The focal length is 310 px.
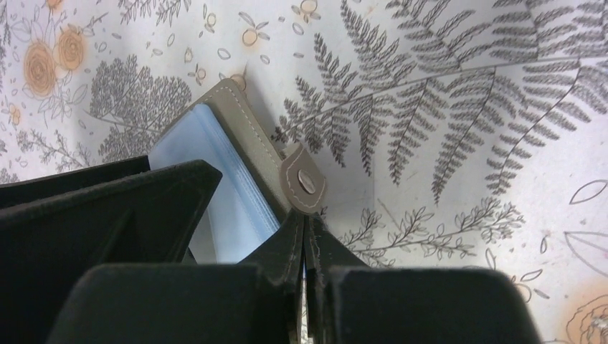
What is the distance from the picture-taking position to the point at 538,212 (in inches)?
4.58

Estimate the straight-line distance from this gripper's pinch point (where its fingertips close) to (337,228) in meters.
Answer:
0.02

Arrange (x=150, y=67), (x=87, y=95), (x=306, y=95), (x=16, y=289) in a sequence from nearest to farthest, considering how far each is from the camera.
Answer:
(x=16, y=289), (x=306, y=95), (x=150, y=67), (x=87, y=95)

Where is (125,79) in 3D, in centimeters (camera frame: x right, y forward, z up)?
(-11.5, 19.4, 6.0)

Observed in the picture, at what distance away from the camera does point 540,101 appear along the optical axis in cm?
11.2

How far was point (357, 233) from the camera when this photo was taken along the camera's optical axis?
0.479 feet

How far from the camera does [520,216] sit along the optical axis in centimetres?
11.9

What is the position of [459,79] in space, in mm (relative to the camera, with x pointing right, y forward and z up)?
(60, 121, 38)

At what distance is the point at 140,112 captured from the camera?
0.630 ft

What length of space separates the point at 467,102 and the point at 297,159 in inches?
2.83

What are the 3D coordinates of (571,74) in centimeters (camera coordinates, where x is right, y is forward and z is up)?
(9.3, 10.7, 3.5)

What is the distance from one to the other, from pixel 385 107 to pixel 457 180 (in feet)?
0.14

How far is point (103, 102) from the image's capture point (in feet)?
0.67

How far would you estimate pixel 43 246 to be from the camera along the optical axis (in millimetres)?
88

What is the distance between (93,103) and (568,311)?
0.28 metres

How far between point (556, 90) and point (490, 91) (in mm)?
21

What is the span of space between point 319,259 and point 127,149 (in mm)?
173

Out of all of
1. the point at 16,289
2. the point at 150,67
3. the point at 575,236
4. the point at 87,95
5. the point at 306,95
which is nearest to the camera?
the point at 16,289

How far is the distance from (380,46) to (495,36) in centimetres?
4.3

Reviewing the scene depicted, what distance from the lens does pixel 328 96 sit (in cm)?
14.3

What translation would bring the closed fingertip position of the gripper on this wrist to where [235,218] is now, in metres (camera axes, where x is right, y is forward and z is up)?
(-0.033, -0.001, -0.002)

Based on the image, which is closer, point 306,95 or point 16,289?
point 16,289

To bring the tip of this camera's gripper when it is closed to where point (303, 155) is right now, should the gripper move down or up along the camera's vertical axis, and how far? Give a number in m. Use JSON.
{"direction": "up", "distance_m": 0.027}

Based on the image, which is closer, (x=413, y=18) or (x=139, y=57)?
(x=413, y=18)

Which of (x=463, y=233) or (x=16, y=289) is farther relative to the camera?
(x=463, y=233)

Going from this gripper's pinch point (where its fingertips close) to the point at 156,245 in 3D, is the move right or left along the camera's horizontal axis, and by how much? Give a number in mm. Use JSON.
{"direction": "left", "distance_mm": 53}

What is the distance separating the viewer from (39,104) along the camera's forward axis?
0.23 meters
